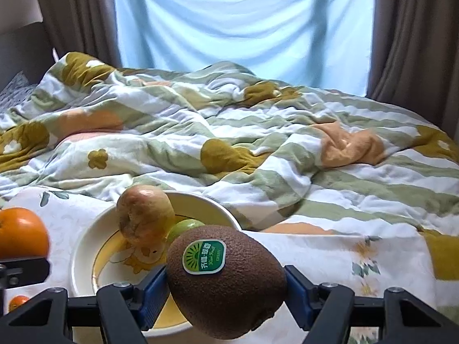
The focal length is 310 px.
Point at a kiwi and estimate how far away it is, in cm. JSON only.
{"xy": [227, 303], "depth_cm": 11.1}
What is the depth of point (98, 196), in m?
0.728
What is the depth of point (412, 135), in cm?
83.0
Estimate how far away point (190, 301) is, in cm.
11.6
